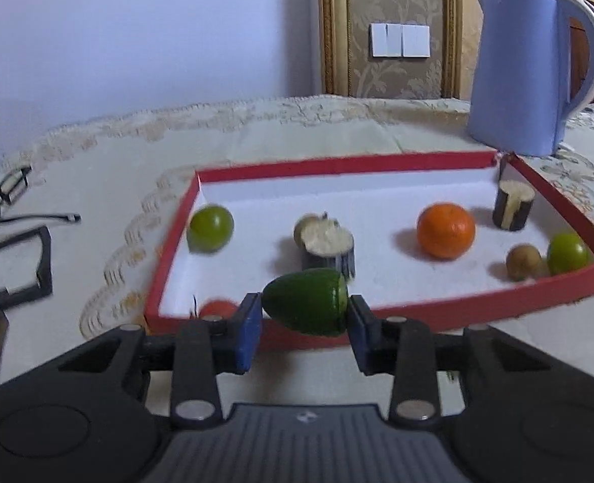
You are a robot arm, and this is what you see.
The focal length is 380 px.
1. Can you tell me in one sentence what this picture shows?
A black gripper holds a dark green, rounded object over a table with a patterned cloth, in front of a shallow box holding several fruit-like items, with a pitcher nearby.
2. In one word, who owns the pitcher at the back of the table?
Unknown
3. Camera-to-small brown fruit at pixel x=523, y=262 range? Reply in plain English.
The range from the camera to the small brown fruit at pixel x=523, y=262 is 228 millimeters.
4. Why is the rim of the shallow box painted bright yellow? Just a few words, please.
The rim is red, not yellow.
